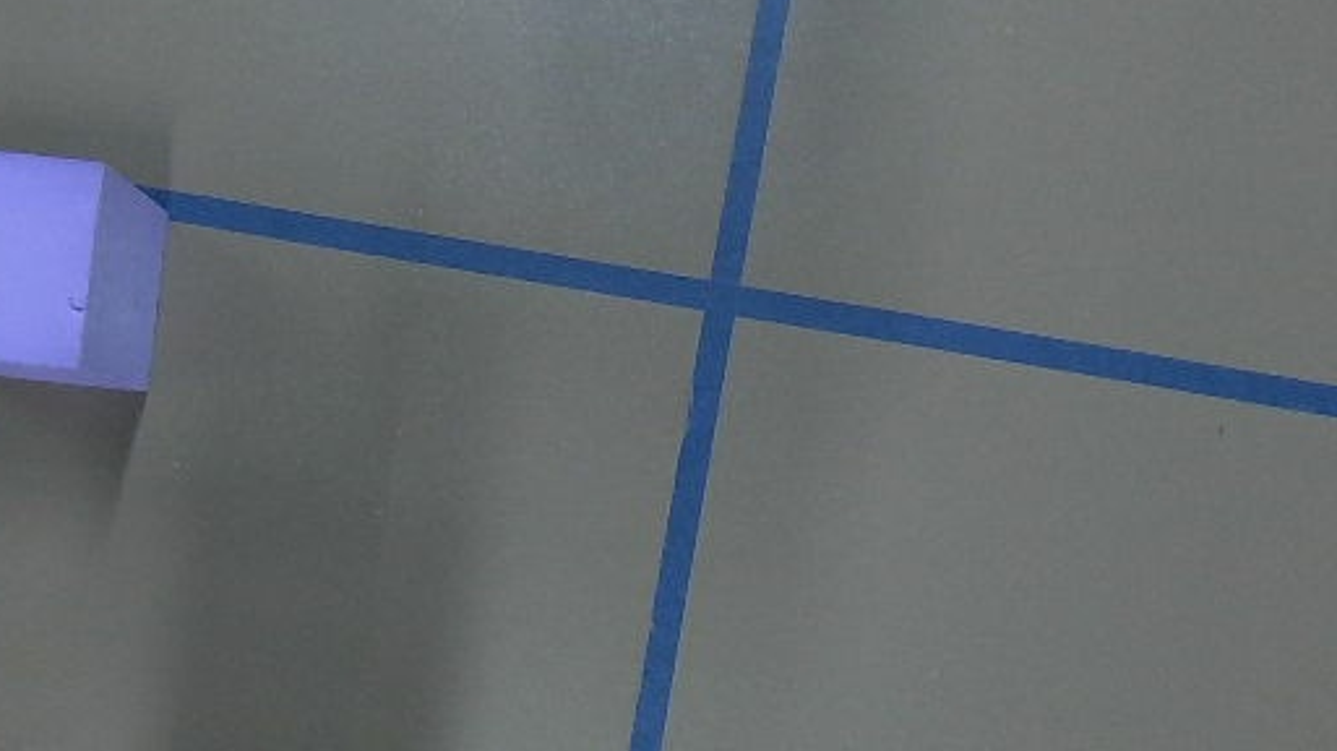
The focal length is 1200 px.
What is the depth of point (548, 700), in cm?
38.7
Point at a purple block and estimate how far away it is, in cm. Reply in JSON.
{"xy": [22, 262], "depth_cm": 34.0}
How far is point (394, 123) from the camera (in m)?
0.40
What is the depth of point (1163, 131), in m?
0.40
